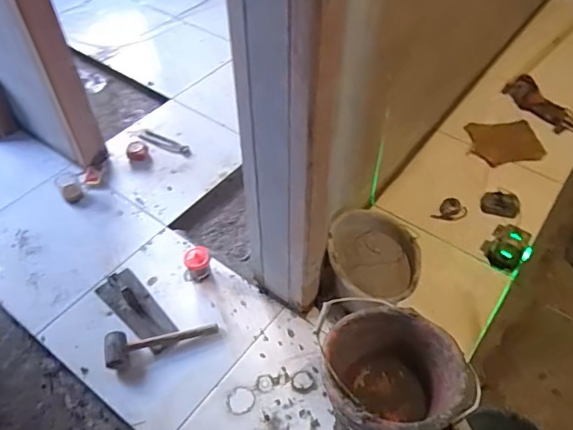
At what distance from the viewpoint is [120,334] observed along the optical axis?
4.457 feet

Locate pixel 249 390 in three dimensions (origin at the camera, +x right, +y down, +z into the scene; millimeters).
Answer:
(-97, 463, 1299)

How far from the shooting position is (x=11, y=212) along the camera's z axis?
5.747 feet

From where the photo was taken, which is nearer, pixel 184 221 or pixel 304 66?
pixel 304 66

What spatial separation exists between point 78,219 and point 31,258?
0.654 feet

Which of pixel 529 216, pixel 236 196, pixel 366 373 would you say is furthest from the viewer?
pixel 236 196

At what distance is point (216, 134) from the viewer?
79.62 inches

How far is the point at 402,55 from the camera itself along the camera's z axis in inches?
49.82

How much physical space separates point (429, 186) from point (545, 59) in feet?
3.781

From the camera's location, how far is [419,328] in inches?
43.86

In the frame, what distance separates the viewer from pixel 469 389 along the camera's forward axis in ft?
3.286

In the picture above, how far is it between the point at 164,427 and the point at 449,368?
0.713 metres

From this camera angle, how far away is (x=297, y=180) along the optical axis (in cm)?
106.3

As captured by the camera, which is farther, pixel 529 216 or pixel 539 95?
pixel 539 95

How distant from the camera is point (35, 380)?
1.382 meters

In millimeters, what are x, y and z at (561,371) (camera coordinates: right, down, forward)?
(762, 434, 1353)

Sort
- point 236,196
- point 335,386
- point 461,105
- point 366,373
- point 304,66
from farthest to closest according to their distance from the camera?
point 461,105 → point 236,196 → point 366,373 → point 335,386 → point 304,66

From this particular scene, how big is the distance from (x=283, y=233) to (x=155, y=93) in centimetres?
145.0

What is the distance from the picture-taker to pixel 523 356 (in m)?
1.381

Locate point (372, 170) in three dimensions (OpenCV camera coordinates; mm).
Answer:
(250, -130, 1433)

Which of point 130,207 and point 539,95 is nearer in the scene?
point 130,207

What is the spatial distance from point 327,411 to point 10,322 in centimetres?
97.9

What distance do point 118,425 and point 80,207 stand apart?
805mm
